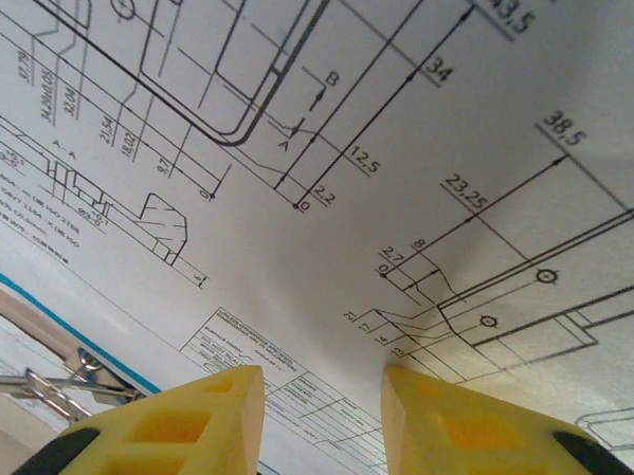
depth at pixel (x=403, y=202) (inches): 2.5
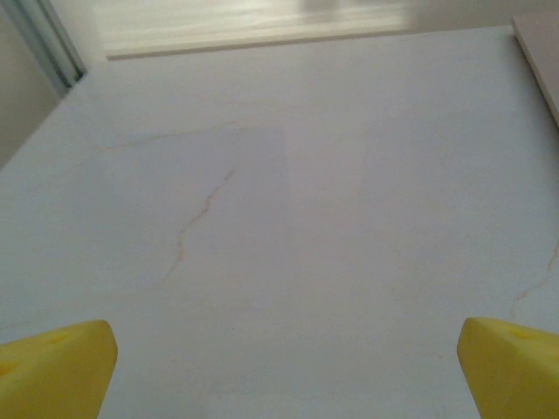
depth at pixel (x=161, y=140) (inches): 11.6
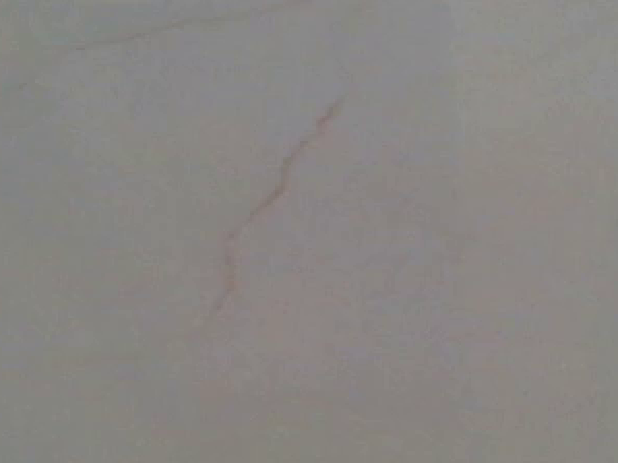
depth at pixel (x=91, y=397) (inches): 9.1
